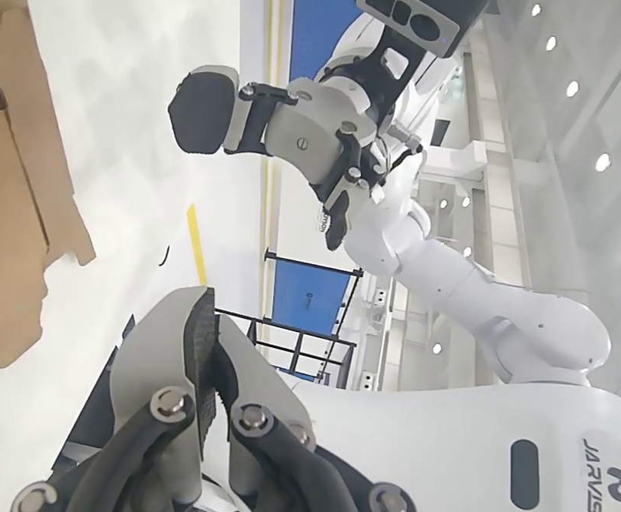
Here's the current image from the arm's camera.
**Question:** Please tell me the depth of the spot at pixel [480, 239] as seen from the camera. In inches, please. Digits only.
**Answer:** 233.1

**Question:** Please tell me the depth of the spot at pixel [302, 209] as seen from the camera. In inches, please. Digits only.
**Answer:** 158.2

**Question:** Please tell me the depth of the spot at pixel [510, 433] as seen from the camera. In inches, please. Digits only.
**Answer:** 16.3

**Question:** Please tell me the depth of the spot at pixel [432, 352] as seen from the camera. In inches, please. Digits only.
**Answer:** 215.1

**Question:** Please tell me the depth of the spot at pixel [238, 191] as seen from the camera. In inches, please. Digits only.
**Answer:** 111.3

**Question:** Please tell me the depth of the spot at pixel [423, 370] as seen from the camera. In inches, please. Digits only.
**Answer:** 213.6

